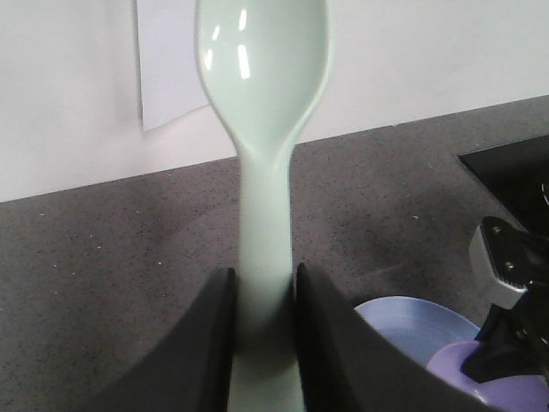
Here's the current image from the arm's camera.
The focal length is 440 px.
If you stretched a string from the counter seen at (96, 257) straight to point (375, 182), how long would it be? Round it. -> The distance separating the counter seen at (96, 257) and point (375, 182) is roughly 40 cm.
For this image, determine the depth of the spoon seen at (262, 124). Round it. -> The depth at the spoon seen at (262, 124) is 12 cm.
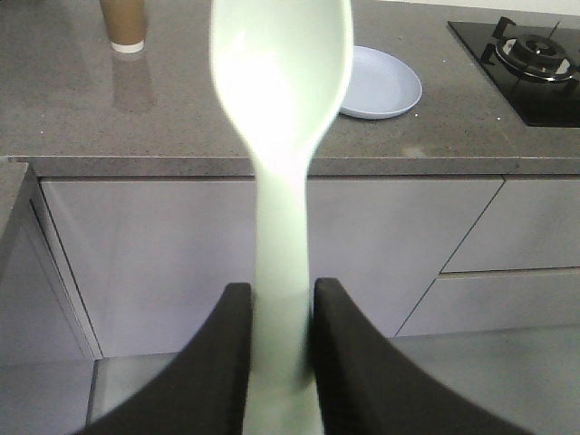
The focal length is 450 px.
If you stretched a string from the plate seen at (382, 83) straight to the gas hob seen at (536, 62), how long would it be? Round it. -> The distance separating the plate seen at (382, 83) and the gas hob seen at (536, 62) is roughly 36 cm.
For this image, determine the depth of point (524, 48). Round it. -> The depth at point (524, 48) is 96 cm.
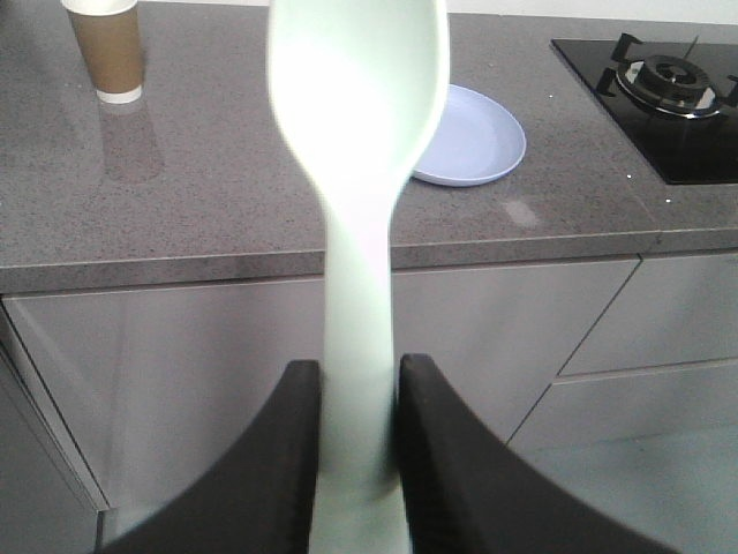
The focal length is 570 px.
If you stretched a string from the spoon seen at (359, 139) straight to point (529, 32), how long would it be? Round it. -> The distance separating the spoon seen at (359, 139) and point (529, 32) is roughly 105 cm.
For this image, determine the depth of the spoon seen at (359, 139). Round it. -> The depth at the spoon seen at (359, 139) is 13 cm.
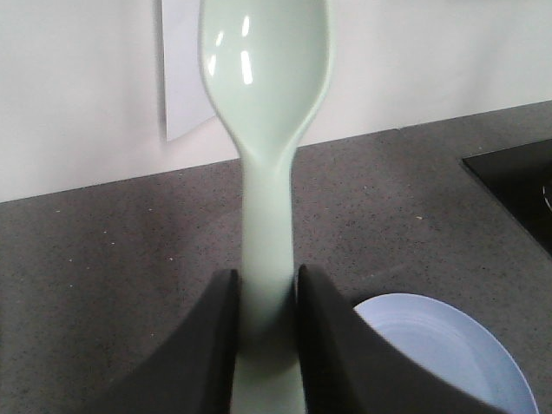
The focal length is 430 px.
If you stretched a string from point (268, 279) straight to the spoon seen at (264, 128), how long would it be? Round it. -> The distance separating point (268, 279) and the spoon seen at (264, 128) is roughly 4 cm.
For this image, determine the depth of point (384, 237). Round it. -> The depth at point (384, 237) is 60 cm.
